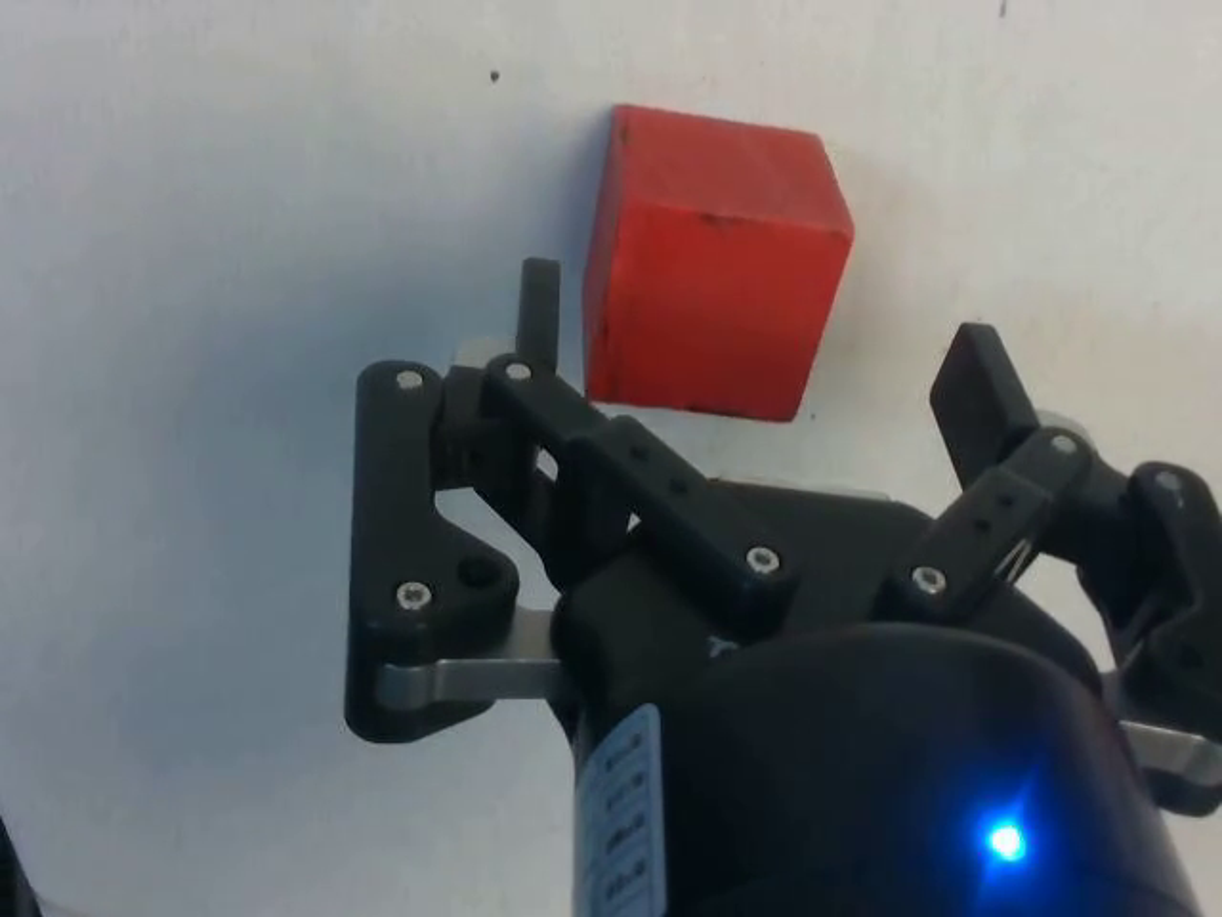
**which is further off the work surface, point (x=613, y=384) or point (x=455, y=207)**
point (x=613, y=384)

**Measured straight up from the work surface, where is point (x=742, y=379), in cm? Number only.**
5.0

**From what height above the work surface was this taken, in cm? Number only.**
26.4

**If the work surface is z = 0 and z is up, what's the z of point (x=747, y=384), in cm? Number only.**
5.0

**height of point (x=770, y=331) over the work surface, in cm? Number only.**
5.0

